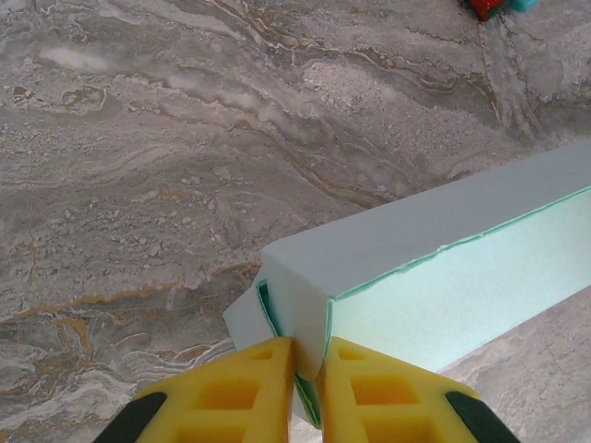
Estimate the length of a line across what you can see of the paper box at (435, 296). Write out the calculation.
True size ≈ 5.3 cm
Edges: (393, 203), (462, 355)
Size in the image = √((462 − 393)² + (355 − 203)²) = 167 px
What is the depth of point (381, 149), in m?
0.248
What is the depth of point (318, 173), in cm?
22.8
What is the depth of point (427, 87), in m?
0.277
